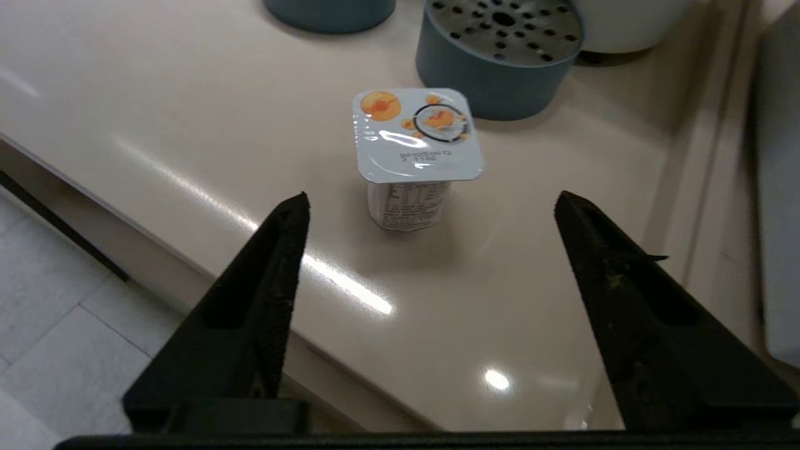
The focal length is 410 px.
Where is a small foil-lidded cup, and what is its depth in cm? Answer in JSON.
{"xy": [417, 149], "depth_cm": 21.6}
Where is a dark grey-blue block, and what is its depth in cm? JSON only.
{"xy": [354, 19], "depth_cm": 33.8}
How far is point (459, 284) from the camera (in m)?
0.246
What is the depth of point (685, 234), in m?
0.251
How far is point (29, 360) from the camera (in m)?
0.963
